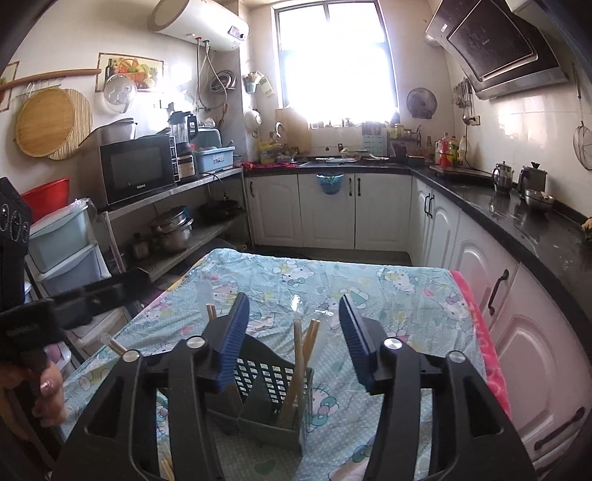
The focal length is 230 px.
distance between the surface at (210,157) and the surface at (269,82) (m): 1.14
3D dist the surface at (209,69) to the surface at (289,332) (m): 2.11
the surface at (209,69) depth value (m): 1.45
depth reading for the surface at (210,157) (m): 1.37
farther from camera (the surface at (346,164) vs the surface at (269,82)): surface at (269,82)
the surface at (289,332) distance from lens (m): 0.41
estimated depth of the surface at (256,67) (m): 1.77
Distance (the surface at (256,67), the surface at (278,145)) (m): 0.94
